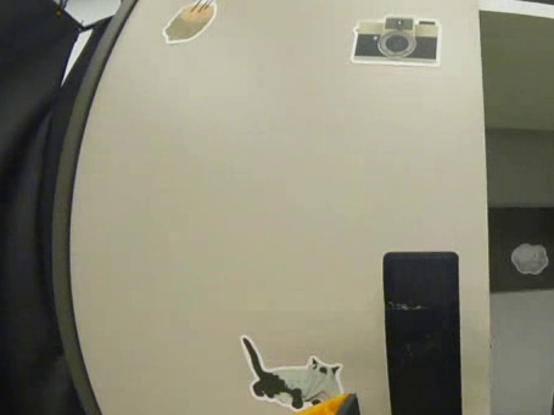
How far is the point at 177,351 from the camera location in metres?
0.206

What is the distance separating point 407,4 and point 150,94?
0.558 feet

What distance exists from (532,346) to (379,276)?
1.287ft

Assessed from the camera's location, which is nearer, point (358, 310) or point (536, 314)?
point (358, 310)

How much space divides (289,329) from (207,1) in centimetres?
24.0

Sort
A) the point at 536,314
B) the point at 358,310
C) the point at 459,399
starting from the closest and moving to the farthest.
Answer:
the point at 459,399, the point at 358,310, the point at 536,314

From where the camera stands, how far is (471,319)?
0.525ft

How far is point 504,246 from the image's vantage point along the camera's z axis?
424mm

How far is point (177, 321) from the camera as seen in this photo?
20.7cm

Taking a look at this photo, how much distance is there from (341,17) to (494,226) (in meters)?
0.363

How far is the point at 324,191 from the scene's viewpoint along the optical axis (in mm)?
191

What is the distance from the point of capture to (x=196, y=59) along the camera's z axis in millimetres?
230

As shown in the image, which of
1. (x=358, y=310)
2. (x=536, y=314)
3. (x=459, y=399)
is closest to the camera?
(x=459, y=399)

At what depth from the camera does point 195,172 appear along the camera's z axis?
0.704ft

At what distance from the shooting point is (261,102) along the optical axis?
210 millimetres

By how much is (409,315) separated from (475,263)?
0.053 m

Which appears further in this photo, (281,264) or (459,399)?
(281,264)

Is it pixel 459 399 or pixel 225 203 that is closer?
pixel 459 399

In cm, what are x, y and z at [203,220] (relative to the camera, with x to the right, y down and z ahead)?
(-4.0, 0.8, 20.9)

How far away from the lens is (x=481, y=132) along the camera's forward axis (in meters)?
0.170

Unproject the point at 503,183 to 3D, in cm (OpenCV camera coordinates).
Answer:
(28.3, -3.7, 43.0)

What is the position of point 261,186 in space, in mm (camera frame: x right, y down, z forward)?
(-9, -12, 202)

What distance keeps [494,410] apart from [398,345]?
432 millimetres
